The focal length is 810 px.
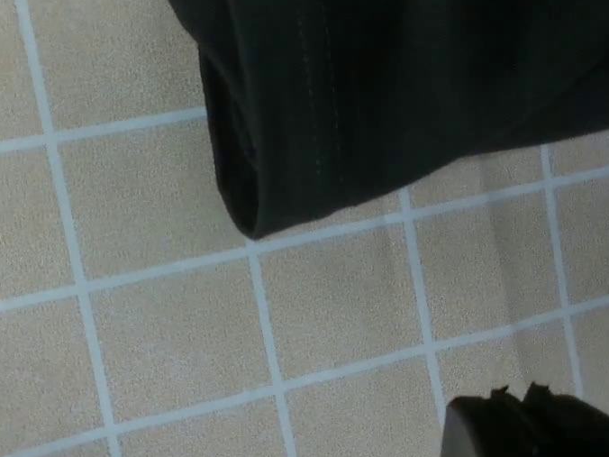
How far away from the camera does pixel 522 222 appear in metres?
0.253

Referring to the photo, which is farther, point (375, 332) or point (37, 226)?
point (375, 332)

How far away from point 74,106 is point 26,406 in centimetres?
7.8

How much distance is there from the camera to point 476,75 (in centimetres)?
20.8

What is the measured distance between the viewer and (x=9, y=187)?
198 mm

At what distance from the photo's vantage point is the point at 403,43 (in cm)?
20.0

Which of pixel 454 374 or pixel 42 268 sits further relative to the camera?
pixel 454 374

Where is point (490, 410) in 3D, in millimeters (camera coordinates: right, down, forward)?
(25, 24, 112)

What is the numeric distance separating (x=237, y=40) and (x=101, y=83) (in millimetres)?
39

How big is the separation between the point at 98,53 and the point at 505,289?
0.450 ft

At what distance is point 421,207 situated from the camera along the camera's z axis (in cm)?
24.1

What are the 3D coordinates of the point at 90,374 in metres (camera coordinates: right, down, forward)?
(-0.056, 0.038, 0.208)

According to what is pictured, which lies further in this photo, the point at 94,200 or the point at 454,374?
the point at 454,374

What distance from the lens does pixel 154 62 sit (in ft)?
0.689

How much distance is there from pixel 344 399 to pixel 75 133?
0.349 ft

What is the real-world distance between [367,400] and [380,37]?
0.103 m

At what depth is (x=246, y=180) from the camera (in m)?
0.208

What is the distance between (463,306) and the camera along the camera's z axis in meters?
0.248

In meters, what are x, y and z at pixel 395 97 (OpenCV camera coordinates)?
(0.022, -0.032, 0.203)

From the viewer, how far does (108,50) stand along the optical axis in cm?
20.5

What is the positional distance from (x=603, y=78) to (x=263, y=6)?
0.346ft
